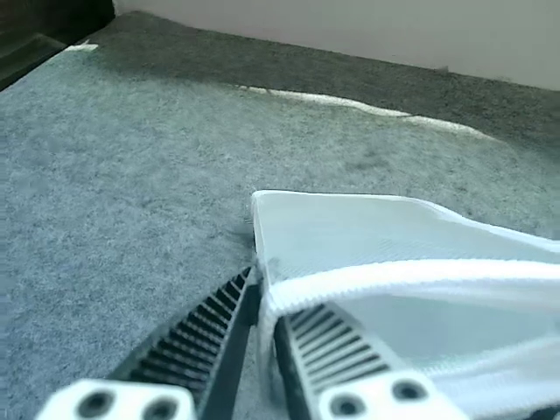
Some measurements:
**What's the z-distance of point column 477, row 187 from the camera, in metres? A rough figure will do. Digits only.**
0.32

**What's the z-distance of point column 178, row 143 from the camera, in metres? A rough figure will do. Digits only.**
0.37

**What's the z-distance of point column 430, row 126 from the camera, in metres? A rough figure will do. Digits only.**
0.37

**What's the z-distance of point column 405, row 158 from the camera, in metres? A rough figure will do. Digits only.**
0.35

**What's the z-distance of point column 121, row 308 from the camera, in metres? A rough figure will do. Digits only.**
0.26

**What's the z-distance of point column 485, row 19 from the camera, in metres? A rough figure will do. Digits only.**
0.39

